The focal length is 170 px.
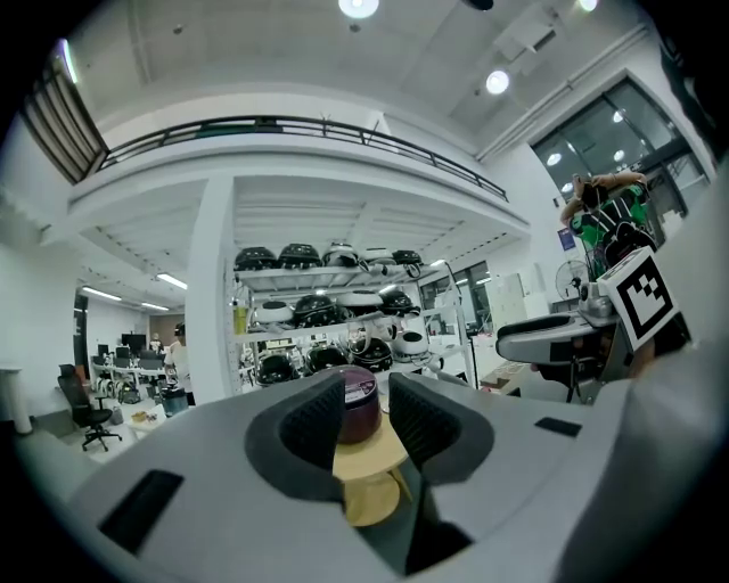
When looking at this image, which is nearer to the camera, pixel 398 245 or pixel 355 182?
pixel 355 182

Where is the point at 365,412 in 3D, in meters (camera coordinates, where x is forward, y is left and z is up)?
(0.476, 0.005, -0.393)

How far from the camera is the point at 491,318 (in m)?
3.873

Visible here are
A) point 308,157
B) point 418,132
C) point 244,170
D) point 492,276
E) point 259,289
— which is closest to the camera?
point 244,170

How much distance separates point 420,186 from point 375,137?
1.236 m

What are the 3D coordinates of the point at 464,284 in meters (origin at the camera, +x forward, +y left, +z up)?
(5.086, -3.122, 0.151)

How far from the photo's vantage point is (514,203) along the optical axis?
10.410 ft

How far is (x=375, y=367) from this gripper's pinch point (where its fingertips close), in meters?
1.267

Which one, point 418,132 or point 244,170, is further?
point 418,132

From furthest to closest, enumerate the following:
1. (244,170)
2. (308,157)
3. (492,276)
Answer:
(492,276)
(308,157)
(244,170)

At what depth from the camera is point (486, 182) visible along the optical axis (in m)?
3.039

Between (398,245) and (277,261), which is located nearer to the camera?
(277,261)

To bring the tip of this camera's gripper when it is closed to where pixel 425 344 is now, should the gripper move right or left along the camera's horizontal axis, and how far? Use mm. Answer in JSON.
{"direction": "right", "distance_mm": 503}

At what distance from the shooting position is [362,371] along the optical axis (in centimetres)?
66.0

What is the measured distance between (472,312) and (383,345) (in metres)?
4.599

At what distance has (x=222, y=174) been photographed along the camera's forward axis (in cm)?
96.9

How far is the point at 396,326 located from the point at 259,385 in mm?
1137

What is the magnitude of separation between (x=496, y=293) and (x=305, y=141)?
4.664 metres

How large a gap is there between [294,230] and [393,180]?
62.40 inches

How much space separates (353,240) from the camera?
271.2 centimetres

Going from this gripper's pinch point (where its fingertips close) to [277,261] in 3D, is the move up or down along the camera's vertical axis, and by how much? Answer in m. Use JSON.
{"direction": "up", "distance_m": 0.257}

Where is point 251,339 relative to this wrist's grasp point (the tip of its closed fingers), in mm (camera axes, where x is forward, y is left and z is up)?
(838, 737, -270)

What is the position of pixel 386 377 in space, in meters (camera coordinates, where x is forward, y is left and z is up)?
(1.225, -0.154, -0.678)

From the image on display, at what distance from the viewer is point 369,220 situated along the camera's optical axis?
7.476 ft

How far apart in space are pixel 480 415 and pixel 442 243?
4.019m

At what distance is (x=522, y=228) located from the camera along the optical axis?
279.2 cm

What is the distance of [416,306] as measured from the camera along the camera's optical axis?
4.535ft
